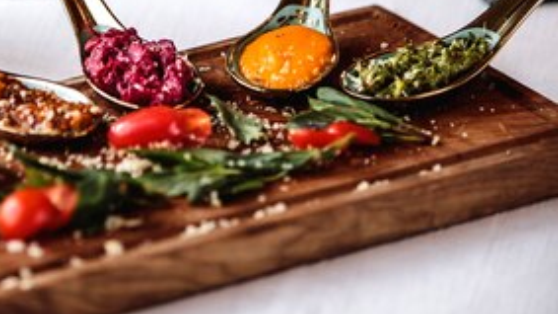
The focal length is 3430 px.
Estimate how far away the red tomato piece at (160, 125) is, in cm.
133.5
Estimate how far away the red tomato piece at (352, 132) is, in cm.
133.3
